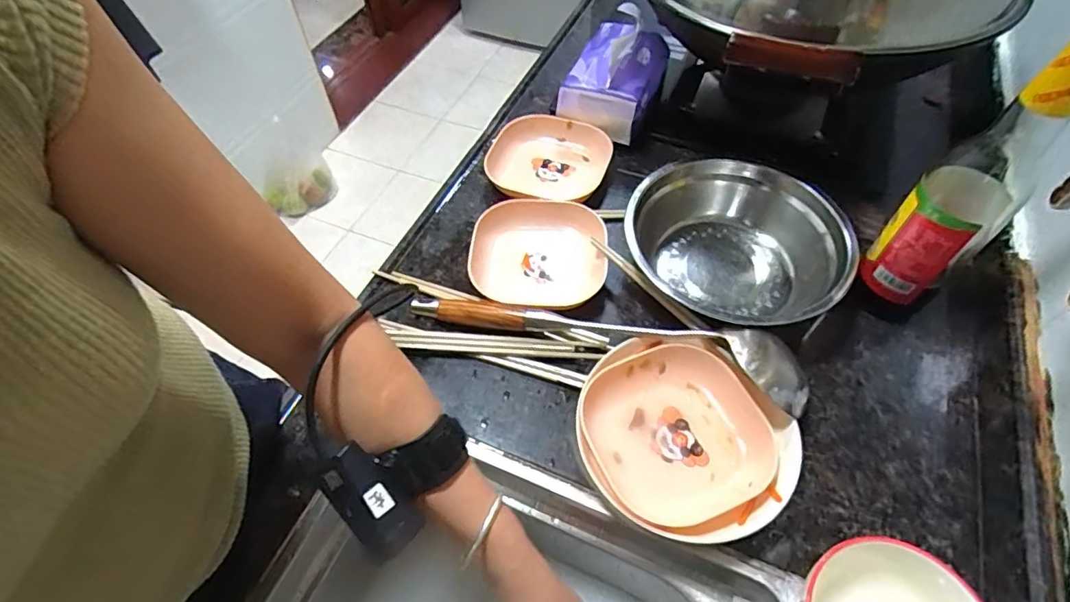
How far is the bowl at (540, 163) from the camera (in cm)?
64.5
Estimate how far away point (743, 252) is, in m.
0.506
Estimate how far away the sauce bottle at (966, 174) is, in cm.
41.4
